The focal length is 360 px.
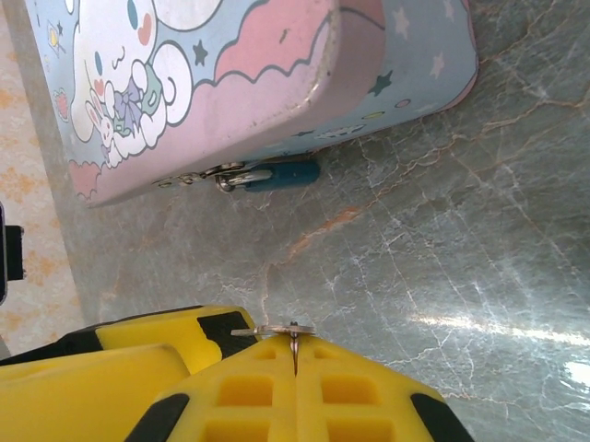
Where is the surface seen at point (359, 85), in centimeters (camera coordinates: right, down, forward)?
(1.2, -2.6, 7.0)

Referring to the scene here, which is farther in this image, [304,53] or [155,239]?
[155,239]

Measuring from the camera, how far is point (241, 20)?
0.072 meters

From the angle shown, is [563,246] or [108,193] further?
[108,193]

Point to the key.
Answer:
(274, 329)

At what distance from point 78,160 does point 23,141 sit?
562 millimetres

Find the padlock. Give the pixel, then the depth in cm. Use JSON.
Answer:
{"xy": [281, 173], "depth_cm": 15.0}

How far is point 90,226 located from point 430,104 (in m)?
0.445

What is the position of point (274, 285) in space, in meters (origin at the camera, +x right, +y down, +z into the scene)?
(-0.014, 0.039, 0.205)

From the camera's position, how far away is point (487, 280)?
0.398 feet

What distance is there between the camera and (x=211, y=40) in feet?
0.262

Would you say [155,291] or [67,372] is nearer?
[67,372]

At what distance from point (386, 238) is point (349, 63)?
94 mm

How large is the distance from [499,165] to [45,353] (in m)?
0.169

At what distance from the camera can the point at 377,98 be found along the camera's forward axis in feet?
0.274

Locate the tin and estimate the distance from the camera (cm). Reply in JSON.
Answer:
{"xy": [277, 74], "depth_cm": 6.8}

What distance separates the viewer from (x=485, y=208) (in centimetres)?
11.7

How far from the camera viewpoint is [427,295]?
0.454 feet

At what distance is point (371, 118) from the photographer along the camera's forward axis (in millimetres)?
103

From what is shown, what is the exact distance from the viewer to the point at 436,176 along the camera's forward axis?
0.415ft

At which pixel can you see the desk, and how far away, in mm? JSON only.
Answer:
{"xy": [461, 230], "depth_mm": 124}
